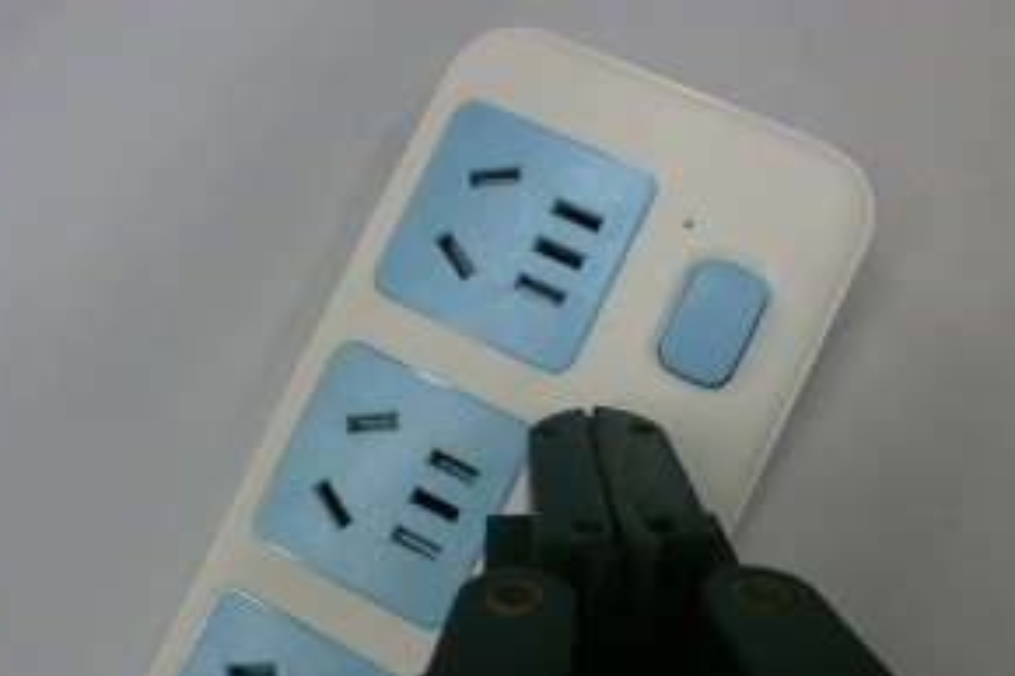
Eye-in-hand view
What's the small blue rounded switch button's width (centimetres)?
Answer:
I'd put it at 1.1 cm.
For this image, determine the depth of the power strip. Report lengths in centimetres.
Answer:
11.6 cm from the camera.
Estimate how far the small blue rounded switch button seen at x=722, y=306 lies from the power strip seen at x=607, y=253 in the physical scene. Report lengths in centimetres.
Answer:
Approximately 1.9 cm.
How long is the small blue rounded switch button in actual size (centimetres)?
Answer:
About 1.8 cm.
